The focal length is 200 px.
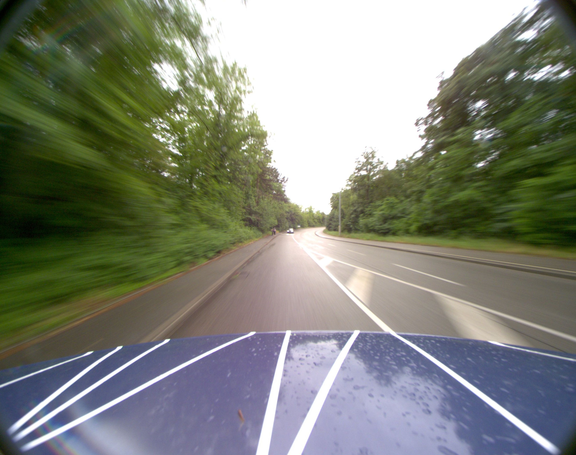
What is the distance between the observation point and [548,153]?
10288 mm

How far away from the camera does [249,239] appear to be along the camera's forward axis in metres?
20.7

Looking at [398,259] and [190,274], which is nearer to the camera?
[190,274]

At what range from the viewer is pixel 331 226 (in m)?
64.2

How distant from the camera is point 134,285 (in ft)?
15.1

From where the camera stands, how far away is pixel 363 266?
338 inches

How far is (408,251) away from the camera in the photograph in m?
12.8

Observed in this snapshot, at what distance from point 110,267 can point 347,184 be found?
47.6 metres

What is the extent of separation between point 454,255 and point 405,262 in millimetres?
3444

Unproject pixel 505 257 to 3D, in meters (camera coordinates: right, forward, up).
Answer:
(9.92, 9.28, -1.29)

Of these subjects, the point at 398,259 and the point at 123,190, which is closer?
the point at 123,190

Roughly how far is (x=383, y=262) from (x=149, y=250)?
9.10 m

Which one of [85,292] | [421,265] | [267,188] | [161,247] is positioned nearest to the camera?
[85,292]

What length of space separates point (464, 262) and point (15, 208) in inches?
508

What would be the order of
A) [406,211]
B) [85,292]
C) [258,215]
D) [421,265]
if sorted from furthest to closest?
1. [258,215]
2. [406,211]
3. [421,265]
4. [85,292]

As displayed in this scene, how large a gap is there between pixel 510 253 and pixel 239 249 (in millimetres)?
14580

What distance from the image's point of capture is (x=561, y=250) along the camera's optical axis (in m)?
8.85

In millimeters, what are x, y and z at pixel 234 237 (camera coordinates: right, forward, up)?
(-3766, 13948, -509)

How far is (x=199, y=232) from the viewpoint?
27.2 feet

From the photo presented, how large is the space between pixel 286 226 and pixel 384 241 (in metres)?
51.0

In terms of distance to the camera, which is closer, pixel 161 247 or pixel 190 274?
pixel 161 247

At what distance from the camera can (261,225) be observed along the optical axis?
97.1 ft

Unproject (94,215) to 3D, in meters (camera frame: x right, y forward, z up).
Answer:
(-4.11, 4.26, 0.31)
